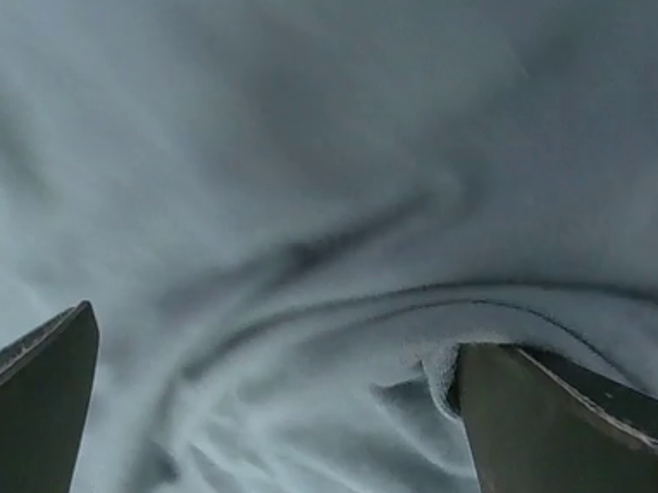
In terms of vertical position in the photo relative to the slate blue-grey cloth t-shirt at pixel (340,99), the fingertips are further down.
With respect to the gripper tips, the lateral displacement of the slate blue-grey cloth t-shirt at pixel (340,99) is 1.4 centimeters to the right.
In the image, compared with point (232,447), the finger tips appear higher.
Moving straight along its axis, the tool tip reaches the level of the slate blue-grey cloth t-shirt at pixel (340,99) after 2.8 centimeters.
